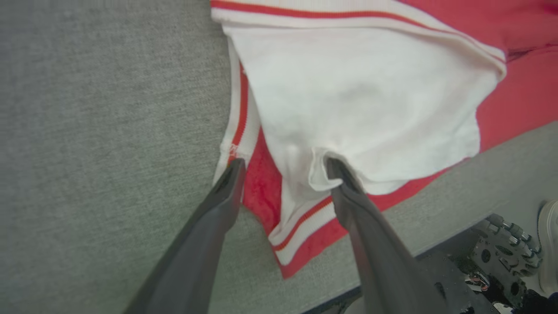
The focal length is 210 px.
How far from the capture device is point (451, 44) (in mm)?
112

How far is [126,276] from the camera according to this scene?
0.10 m

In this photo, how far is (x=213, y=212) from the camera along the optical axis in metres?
0.07

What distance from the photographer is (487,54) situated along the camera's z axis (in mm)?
109

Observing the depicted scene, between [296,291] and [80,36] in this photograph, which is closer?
[80,36]

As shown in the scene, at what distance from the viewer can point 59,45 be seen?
0.294ft

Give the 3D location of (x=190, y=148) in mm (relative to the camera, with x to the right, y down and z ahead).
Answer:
(-42, 0, 100)

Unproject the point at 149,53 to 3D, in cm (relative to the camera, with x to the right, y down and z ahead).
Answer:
(-6.0, -4.4, 9.7)

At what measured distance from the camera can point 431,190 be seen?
13.4 centimetres

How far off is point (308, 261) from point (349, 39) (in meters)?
0.12

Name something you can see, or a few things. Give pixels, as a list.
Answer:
- white sleeve [357, 96]

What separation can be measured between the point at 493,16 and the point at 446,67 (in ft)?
0.24

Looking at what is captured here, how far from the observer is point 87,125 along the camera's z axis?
0.300 ft

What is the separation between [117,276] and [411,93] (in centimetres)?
17.2

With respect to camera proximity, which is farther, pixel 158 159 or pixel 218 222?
pixel 158 159

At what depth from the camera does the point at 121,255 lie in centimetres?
9.5

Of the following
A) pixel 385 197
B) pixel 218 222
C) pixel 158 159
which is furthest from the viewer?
pixel 385 197

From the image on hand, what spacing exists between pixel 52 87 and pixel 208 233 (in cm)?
9.7
